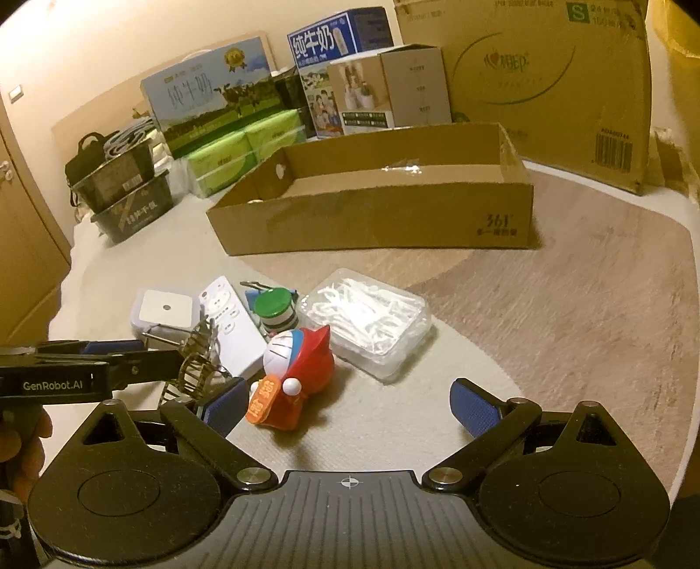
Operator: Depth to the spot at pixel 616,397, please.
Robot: 149 mm or so.
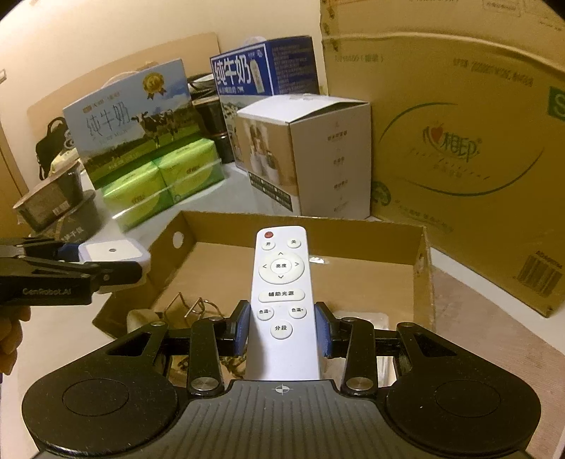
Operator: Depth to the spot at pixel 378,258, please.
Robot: 322 mm or so.
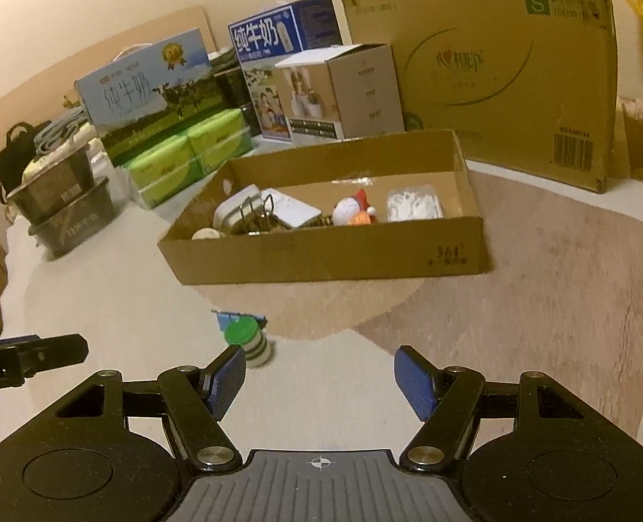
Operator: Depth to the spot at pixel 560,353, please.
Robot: 231 mm or so.
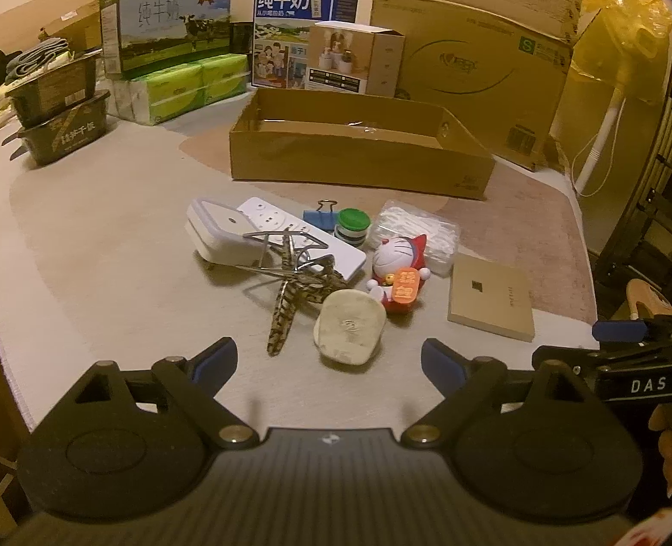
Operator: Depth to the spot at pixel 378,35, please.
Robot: 419 mm or so.
